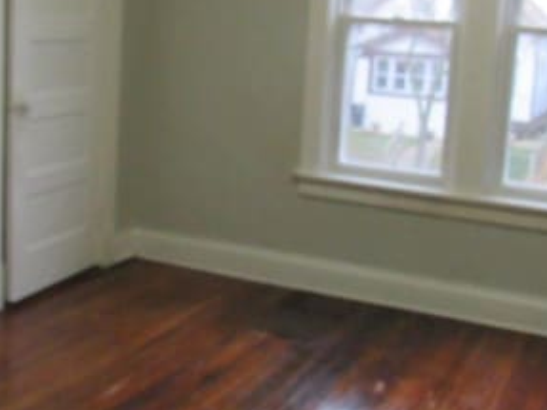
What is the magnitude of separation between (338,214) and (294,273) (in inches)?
15.6

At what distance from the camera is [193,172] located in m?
4.68

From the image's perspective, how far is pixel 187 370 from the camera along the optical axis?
11.3 ft

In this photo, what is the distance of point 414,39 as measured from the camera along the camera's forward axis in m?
4.08

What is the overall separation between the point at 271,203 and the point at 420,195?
799 mm

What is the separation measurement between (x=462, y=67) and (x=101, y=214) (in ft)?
6.50

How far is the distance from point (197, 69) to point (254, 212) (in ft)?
2.65

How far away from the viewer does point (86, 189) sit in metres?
4.43

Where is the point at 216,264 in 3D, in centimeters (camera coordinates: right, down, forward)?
(-30, 31, 468)

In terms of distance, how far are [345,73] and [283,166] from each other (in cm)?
57

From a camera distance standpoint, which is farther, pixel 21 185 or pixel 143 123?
pixel 143 123

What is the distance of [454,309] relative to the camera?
4133 millimetres

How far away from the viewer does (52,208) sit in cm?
421

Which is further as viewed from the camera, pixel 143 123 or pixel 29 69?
pixel 143 123

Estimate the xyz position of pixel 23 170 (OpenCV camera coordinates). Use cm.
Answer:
(-112, -16, 397)

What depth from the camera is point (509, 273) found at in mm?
4005

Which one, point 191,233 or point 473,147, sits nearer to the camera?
point 473,147

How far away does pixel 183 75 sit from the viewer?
461 cm

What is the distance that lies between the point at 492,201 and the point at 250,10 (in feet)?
4.99

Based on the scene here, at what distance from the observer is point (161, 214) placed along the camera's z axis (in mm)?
4806

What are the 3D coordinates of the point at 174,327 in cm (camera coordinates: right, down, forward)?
(-43, 53, 390)
